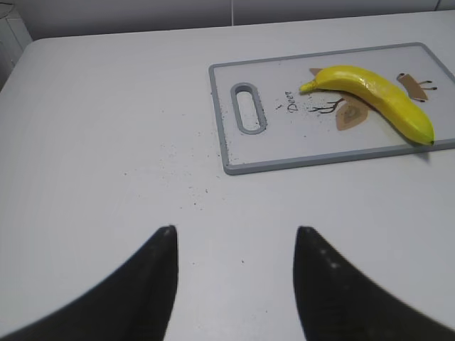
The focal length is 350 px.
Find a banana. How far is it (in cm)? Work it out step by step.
Location: (381, 99)
Edge pixels: (317, 74), (431, 122)
Apparent size = sqrt((431 - 317)^2 + (122 - 74)^2) = 124 px
Actual size ≈ 16.4 cm
Distance from the camera = focal length * actual size / apparent size = 350 * 16.4 / 124 = 46.3 cm
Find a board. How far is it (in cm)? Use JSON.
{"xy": [220, 121], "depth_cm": 48.7}
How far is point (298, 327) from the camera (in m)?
0.32
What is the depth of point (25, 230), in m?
0.39
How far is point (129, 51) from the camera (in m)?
0.61
